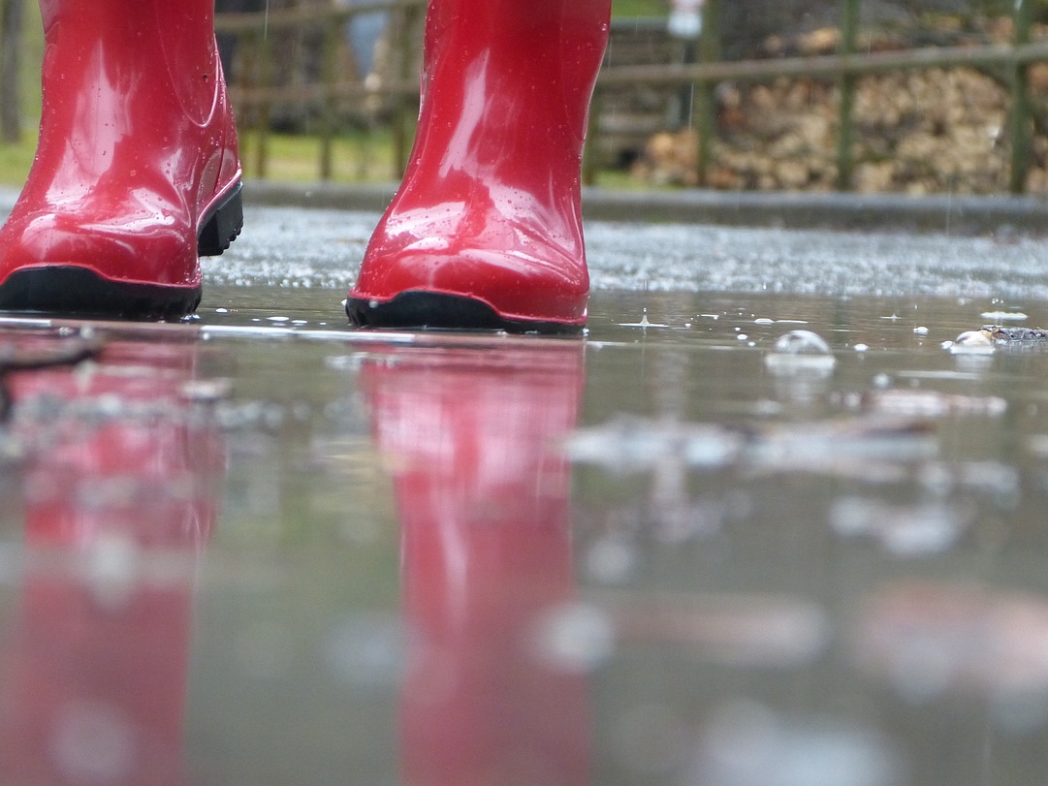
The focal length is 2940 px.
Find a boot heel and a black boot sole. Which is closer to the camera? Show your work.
Boot heel: at (221, 224), depth ≈ 142.8 cm
Black boot sole: at (444, 315), depth ≈ 123.3 cm
Depths: 123.3 < 142.8
Answer: black boot sole
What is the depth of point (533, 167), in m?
1.31
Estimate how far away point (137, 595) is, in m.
0.72
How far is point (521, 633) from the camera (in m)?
0.71
